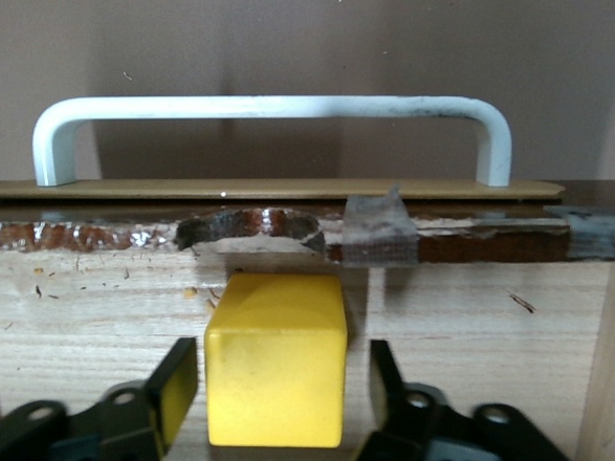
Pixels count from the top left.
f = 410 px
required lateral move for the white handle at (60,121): left
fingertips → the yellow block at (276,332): 0.029 metres
